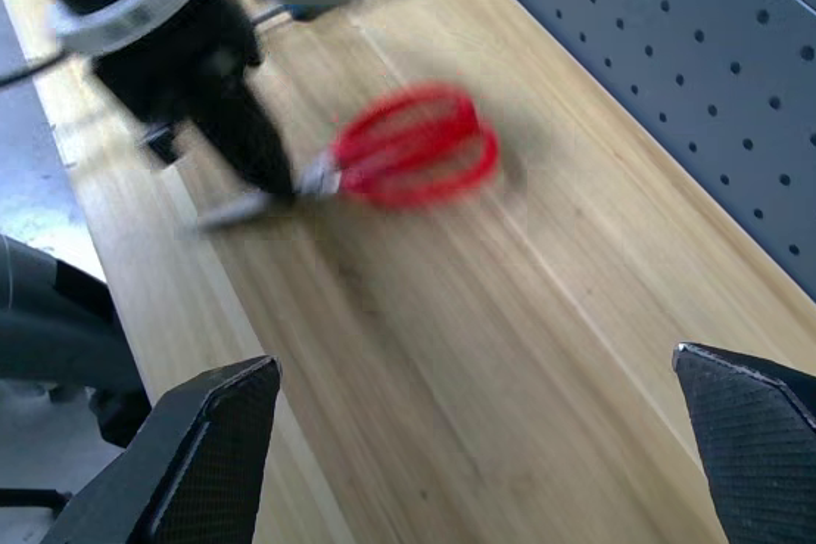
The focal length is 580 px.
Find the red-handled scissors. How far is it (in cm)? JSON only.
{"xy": [421, 128], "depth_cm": 32.3}
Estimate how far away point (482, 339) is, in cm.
26.5
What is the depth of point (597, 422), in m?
0.25
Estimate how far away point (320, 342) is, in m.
0.27
